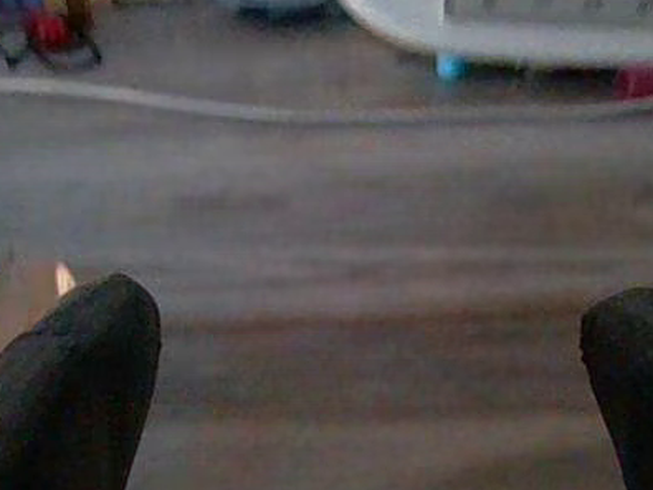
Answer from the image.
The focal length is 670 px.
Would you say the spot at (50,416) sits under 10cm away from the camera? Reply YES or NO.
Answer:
YES
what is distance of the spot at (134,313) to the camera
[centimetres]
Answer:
approximately 9.1cm
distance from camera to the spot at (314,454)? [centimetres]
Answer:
approximately 16.1cm
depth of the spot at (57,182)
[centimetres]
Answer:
approximately 27.1cm
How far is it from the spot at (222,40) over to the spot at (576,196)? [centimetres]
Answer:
approximately 24.2cm
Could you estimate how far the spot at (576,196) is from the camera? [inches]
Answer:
approximately 10.3in
